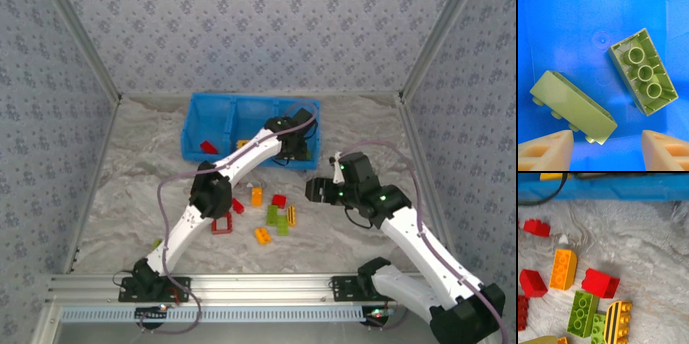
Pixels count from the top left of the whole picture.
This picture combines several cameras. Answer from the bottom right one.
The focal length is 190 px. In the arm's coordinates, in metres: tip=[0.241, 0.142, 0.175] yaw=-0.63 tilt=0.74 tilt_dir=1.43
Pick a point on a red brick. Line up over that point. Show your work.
Red brick: at (600, 283)
Going straight down, the gripper lands at: (674, 322)
Gap right in the image ~ -0.089 m
Gap up in the image ~ 0.053 m
Image right, in the arm's axes = (cos(yaw), sin(yaw)) = (cos(-0.63), sin(-0.63)) = (0.808, -0.589)
Image up, in the arm's axes = (-sin(yaw), cos(yaw)) = (0.589, 0.808)
Move = gap right * image right + gap up * image up = -0.089 * (0.808, -0.589) + 0.053 * (0.589, 0.808) = (-0.041, 0.095) m
Goal = tip + move = (0.241, 0.142) + (-0.041, 0.095) = (0.200, 0.237) m
Length of the move = sqrt((-0.041)**2 + 0.095**2) = 0.103 m
Already lined up (within 0.02 m)? 0.103 >= 0.02, so no
